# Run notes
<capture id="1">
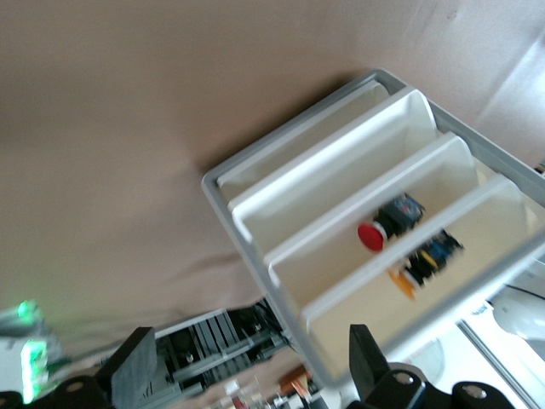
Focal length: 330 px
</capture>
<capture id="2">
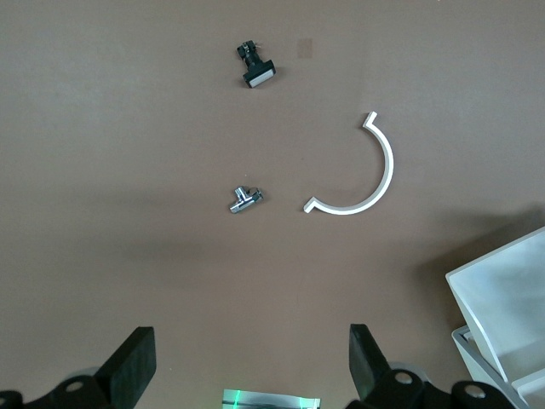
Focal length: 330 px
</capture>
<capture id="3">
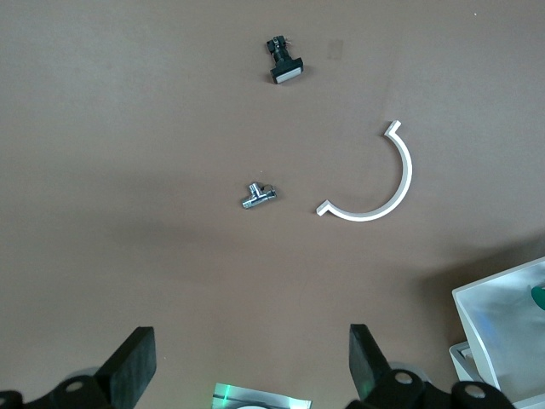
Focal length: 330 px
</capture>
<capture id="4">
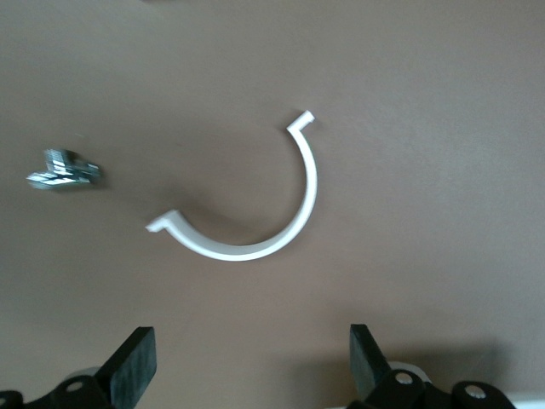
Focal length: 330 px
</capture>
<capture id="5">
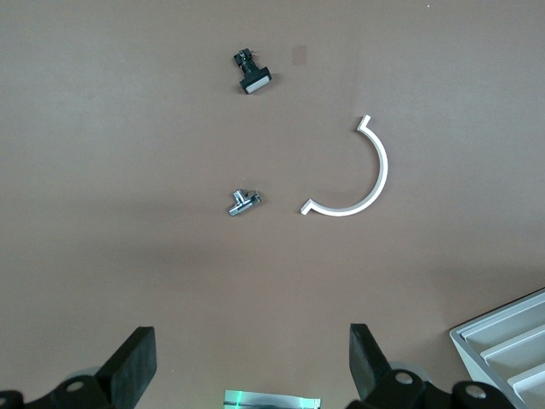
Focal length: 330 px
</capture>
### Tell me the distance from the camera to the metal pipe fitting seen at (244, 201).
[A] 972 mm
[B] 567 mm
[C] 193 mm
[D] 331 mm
B

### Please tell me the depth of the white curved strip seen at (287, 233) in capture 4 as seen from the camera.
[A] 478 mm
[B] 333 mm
B

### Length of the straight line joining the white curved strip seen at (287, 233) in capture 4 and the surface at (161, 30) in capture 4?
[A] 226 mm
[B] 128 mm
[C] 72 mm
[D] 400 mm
A

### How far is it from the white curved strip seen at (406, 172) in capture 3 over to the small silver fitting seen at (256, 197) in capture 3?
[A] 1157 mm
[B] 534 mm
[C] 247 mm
C

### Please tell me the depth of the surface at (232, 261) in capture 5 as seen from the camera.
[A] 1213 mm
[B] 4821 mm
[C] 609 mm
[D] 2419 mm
C

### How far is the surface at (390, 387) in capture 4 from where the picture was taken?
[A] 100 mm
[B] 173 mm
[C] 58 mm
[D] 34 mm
A

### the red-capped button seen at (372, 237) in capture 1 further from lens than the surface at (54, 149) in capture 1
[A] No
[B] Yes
B

